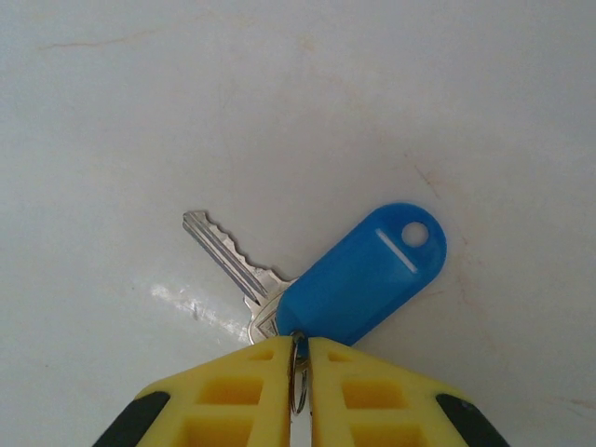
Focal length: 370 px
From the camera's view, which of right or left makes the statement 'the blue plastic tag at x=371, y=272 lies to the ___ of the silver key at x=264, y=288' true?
right
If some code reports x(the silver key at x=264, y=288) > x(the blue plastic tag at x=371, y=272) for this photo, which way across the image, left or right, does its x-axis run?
left
